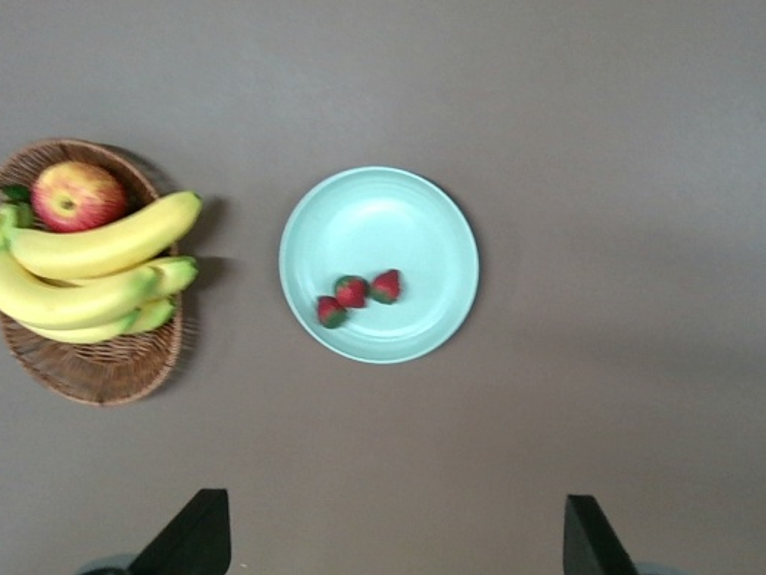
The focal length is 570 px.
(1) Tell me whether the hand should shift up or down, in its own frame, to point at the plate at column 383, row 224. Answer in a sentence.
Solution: You'd move up.
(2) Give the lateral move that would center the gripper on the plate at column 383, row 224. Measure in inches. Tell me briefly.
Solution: Close to 1.6 inches to the left.
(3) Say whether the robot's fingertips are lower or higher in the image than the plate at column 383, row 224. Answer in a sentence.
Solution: The robot's fingertips are lower in the image.
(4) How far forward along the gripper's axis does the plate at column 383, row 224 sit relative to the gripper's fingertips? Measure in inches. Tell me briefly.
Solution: Approx. 16.9 inches.
